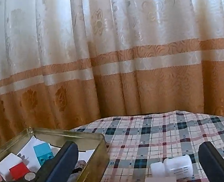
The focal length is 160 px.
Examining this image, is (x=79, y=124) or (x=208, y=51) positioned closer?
(x=208, y=51)

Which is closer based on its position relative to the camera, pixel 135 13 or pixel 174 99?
pixel 135 13

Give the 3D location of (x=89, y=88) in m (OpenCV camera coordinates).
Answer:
(-0.070, -0.009, 0.505)

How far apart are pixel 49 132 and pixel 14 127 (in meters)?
0.49

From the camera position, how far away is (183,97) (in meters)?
0.41

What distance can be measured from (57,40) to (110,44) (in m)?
0.21

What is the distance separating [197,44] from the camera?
0.36 meters

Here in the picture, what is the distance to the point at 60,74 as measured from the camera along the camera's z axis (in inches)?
21.46

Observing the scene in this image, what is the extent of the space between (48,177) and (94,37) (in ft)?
1.49

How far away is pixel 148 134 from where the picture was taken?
335 millimetres

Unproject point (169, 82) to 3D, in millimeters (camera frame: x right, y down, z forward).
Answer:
(159, -25, 428)

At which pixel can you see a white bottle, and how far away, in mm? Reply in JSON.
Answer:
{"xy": [175, 165], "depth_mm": 185}

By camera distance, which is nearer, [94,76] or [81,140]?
[81,140]

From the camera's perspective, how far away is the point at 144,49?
421mm

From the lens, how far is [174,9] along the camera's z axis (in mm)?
362

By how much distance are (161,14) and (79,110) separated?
426 millimetres

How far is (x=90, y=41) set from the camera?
0.49 metres

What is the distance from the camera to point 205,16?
1.232 feet
